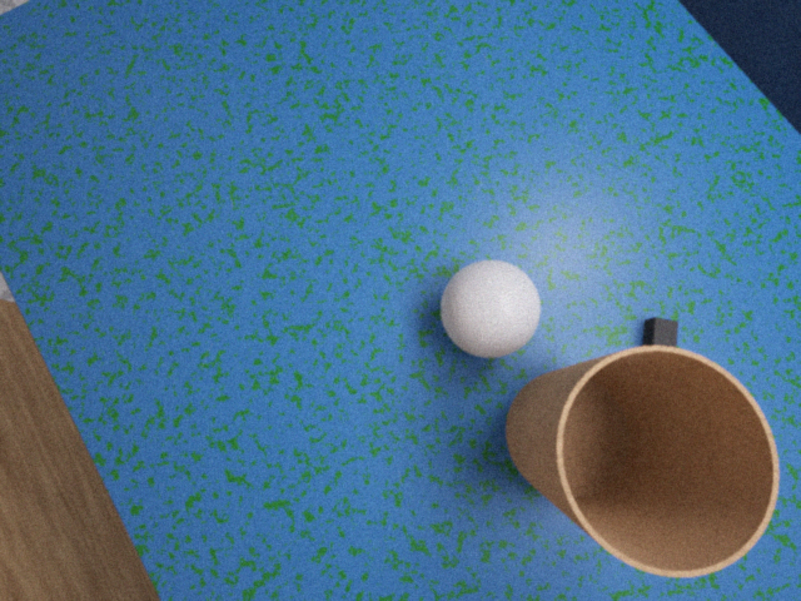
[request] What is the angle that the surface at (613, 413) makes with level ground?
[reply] roughly 0 deg
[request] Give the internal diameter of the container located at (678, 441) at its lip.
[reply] roughly 9.0 cm
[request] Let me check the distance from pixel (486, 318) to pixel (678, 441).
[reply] roughly 12.7 cm
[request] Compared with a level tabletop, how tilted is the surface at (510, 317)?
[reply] roughly 23 deg
